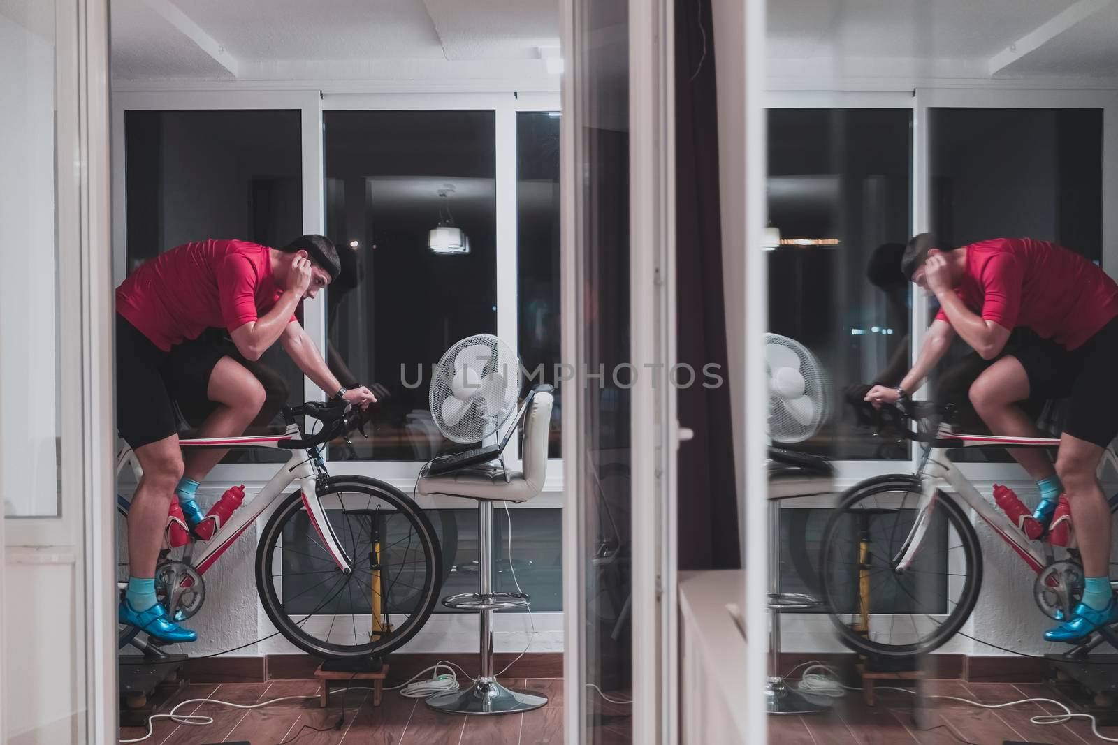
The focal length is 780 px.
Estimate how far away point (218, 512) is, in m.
3.148
